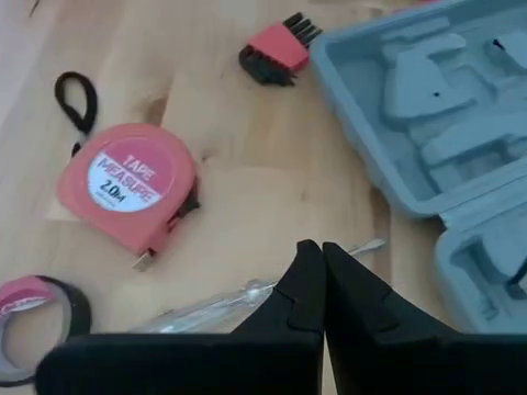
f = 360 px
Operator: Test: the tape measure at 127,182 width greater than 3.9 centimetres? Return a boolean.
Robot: True
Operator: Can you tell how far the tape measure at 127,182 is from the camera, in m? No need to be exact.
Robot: 0.17 metres.
